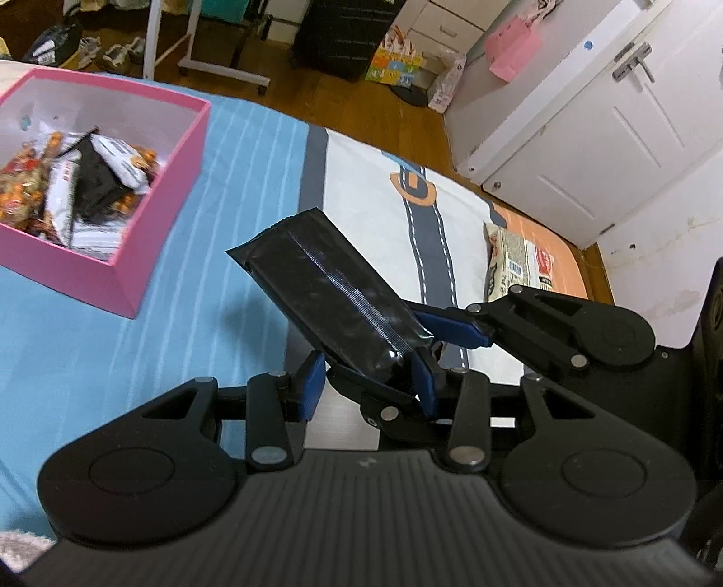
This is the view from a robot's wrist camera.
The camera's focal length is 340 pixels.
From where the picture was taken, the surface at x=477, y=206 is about 0.575 metres away.
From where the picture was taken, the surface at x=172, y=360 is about 0.268 metres away.
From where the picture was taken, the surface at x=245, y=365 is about 0.296 metres away.
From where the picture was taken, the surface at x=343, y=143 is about 0.504 metres away.
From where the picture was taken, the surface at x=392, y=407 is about 0.125 metres away.
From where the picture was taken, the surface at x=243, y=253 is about 0.180 metres away.
